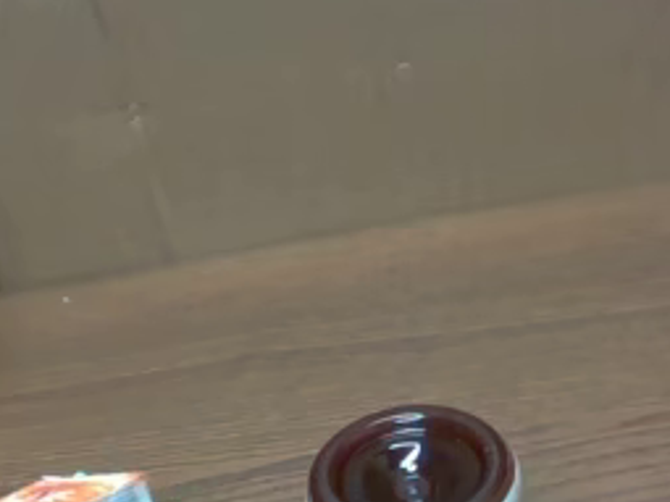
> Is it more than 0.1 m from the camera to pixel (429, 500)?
Yep
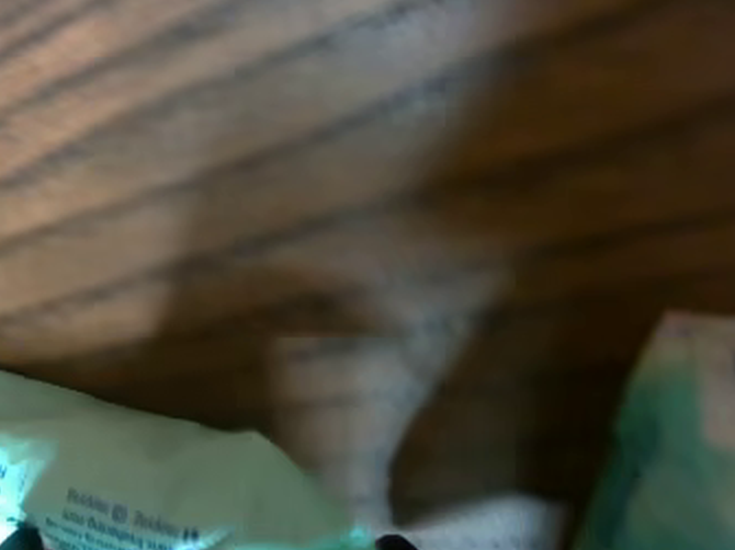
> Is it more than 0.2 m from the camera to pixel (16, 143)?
Nope
